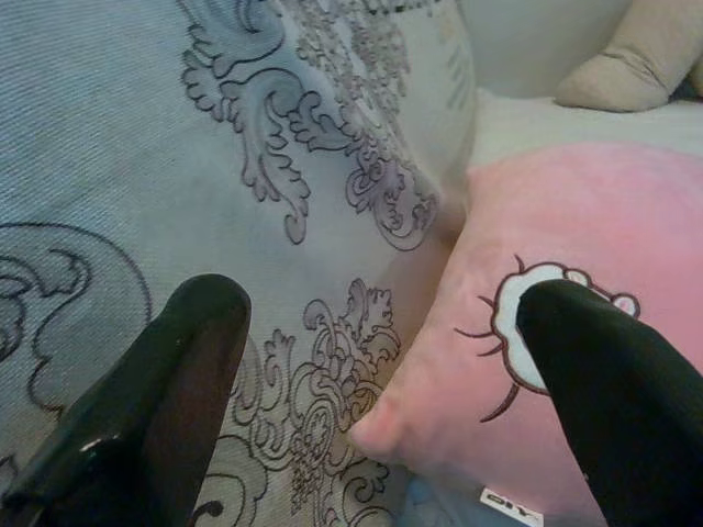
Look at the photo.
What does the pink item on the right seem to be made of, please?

Soft, plush fabric

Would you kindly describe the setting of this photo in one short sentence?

It looks like a soft furnishing, such as a sofa or bed, with patterned fabric on the left.

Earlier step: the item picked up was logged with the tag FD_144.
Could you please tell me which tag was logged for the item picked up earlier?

The tag was FD_144.

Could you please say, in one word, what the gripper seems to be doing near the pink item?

Grasping

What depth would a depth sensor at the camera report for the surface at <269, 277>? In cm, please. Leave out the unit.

20.8

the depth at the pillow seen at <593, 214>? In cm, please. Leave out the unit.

30.6

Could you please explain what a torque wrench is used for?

It is used to tighten a nut or bolt to a specific torque.

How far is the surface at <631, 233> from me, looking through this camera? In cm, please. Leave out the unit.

28.7

